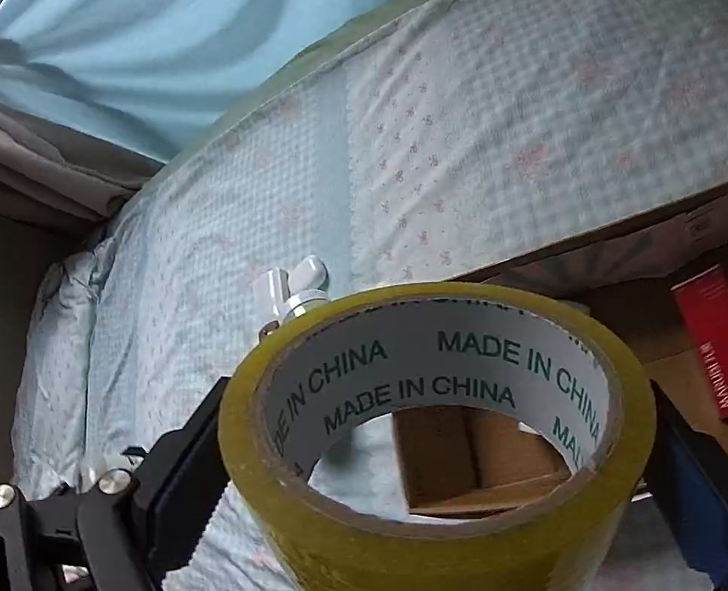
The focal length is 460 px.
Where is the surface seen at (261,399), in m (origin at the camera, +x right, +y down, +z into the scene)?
(-0.024, 0.024, 0.101)

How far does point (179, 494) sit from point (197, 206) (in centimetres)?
83.2

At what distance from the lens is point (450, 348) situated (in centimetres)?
13.3

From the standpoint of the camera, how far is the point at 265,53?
995mm

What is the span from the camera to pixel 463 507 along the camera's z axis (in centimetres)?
29.5

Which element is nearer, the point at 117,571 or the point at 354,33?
the point at 117,571

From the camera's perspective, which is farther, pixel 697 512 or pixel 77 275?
pixel 77 275

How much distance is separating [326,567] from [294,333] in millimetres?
63

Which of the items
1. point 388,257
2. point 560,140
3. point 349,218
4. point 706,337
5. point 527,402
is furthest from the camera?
point 349,218

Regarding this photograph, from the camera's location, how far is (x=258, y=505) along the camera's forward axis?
7.8 centimetres

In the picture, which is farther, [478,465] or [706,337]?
[478,465]

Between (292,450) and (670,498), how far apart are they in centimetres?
9.3

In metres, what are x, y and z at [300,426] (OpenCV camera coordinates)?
(-0.018, 0.035, 0.121)

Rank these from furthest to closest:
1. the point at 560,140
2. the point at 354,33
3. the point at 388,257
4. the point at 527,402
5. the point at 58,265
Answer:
the point at 58,265 > the point at 354,33 > the point at 388,257 > the point at 560,140 > the point at 527,402

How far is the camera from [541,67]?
434mm

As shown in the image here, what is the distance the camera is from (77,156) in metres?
1.133

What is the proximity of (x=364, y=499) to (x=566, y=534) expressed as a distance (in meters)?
0.434

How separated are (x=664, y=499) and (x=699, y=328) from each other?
9.39 inches

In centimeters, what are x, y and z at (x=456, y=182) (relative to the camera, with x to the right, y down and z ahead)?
(9.7, -12.0, 47.4)

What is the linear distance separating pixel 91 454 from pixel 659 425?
1.194 meters

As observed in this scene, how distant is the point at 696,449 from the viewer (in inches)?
2.92

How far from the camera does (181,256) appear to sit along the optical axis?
0.829 meters

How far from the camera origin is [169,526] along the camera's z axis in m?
0.078
